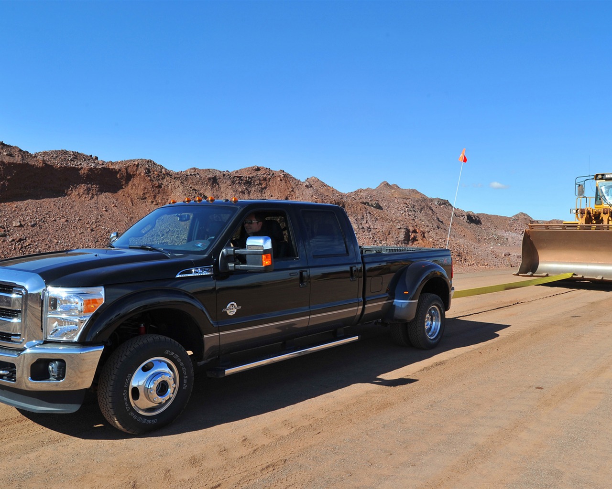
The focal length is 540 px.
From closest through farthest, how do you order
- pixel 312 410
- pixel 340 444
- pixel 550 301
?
1. pixel 340 444
2. pixel 312 410
3. pixel 550 301

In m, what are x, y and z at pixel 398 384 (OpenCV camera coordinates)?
(0.99, 1.50, 5.73)

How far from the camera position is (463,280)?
681 inches

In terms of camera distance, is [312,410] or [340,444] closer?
[340,444]

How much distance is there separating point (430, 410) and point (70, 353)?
3.10m

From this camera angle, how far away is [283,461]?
3850 millimetres

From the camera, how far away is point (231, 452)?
4.00 m

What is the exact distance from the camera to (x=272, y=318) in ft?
17.1

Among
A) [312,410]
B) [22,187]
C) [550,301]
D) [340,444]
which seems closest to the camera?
[340,444]

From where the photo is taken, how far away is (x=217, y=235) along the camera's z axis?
5.06 metres

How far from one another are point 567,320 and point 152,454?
813 centimetres

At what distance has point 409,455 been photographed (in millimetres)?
3953

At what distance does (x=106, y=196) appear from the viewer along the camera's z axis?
28.1 metres

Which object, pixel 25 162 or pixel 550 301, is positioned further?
pixel 25 162

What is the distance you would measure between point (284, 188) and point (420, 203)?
16.0m

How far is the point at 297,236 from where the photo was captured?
570 cm

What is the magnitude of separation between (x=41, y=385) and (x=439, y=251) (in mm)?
5599

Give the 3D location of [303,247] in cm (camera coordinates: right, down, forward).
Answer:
(-2, 3, 569)

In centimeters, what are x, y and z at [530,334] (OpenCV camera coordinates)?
(349, 140, 836)

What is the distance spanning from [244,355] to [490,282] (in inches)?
473

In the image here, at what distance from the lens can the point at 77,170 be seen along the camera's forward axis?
2827 cm

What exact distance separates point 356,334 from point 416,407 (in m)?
3.01

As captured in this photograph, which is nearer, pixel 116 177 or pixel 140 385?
pixel 140 385
